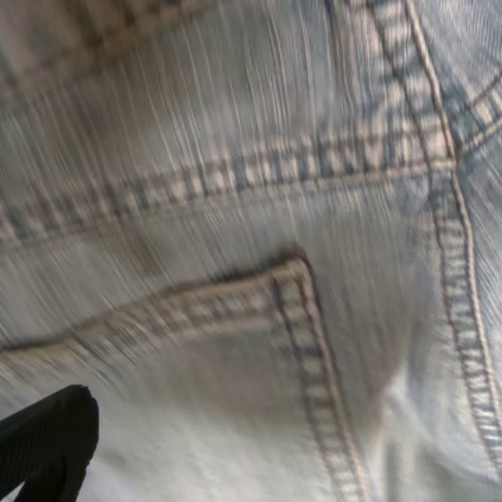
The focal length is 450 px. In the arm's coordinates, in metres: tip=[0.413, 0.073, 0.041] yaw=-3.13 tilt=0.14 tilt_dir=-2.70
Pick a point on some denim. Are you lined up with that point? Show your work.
Denim: pixel (331, 222)
Spot straight below the gripper: (292, 300)
Error right in the picture: about 0.011 m
Error up in the picture: about 0.025 m
Picture right, in the arm's axes = (cos(yaw), sin(yaw)) = (cos(-3.13), sin(-3.13)) = (-1.000, -0.012)
Picture up, in the arm's axes = (-sin(yaw), cos(yaw)) = (0.012, -1.000)
Move = error right * picture right + error up * picture up = 0.011 * (-1.000, -0.012) + 0.025 * (0.012, -1.000) = (-0.011, -0.025) m
New position = tip + move = (0.413, 0.073) + (-0.011, -0.025) = (0.402, 0.048) m
Distance to move = sqrt((-0.011)^2 + (-0.025)^2) = 0.027 m
Lined up (within 0.02 m)? 0.027 >= 0.02, so no
